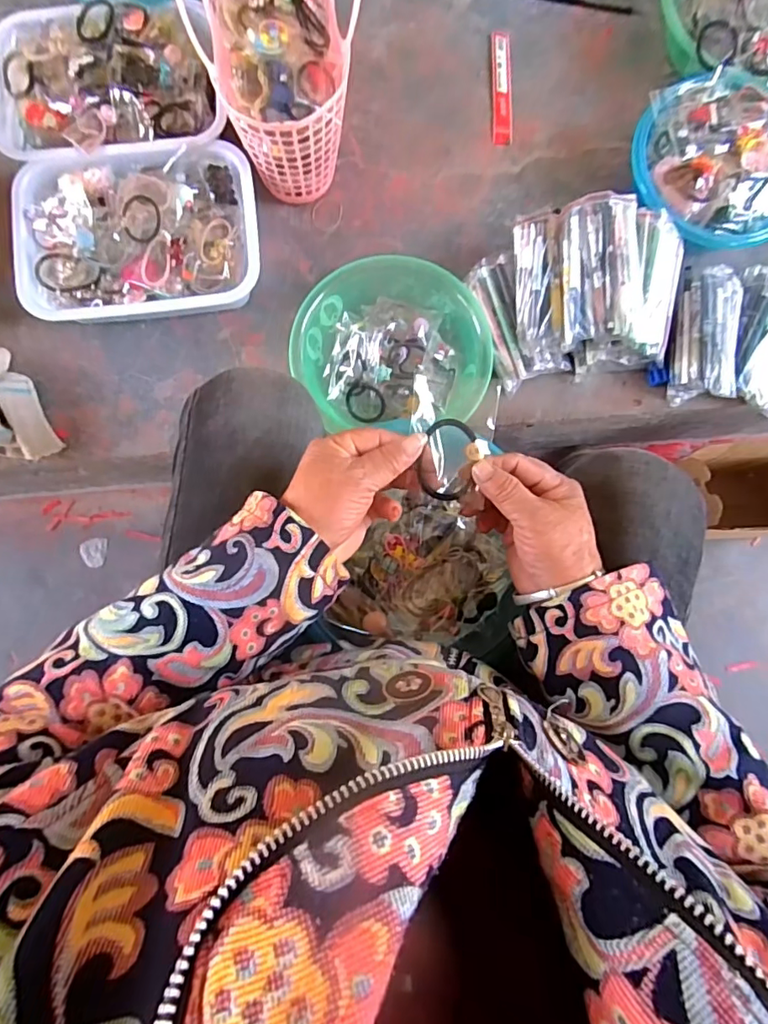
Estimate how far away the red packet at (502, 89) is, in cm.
74.5
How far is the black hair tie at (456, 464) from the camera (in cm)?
37.0
